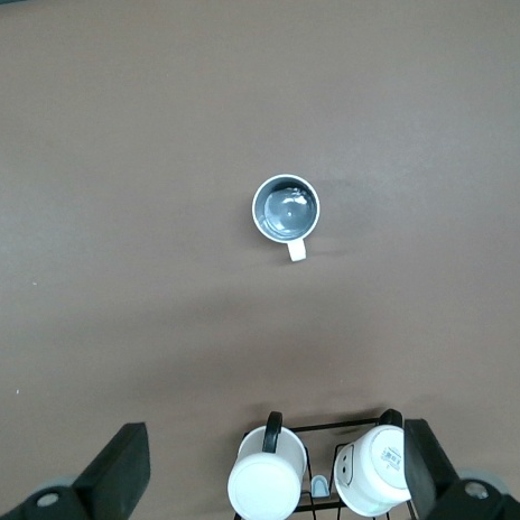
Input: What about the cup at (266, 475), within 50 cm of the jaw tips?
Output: Yes
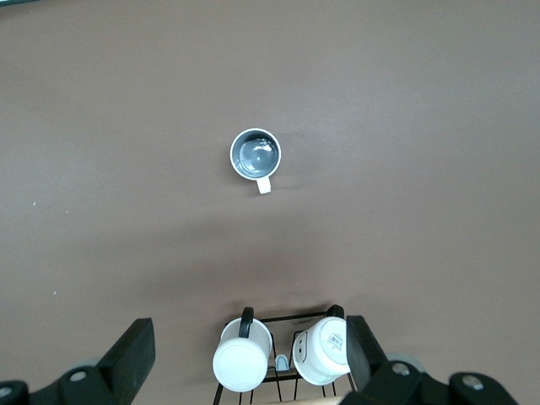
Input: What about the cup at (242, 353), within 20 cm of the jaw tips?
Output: No
